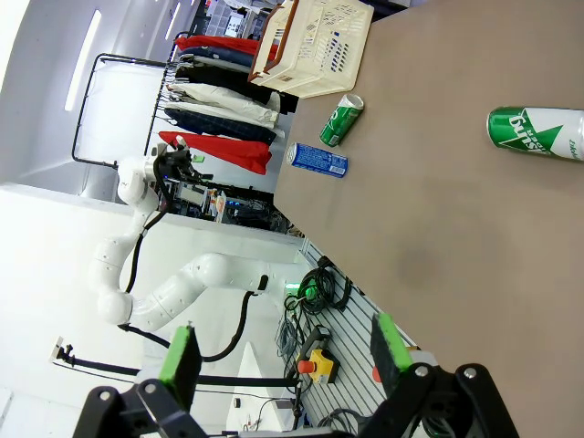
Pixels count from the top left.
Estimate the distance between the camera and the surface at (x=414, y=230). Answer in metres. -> 0.50
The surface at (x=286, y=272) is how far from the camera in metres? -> 1.10
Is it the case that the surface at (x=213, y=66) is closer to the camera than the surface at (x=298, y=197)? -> No
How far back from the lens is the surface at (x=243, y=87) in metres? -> 1.96
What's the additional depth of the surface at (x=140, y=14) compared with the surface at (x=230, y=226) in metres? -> 1.56
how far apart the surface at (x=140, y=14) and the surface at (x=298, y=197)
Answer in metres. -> 4.83
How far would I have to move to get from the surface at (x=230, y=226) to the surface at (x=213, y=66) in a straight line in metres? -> 1.11
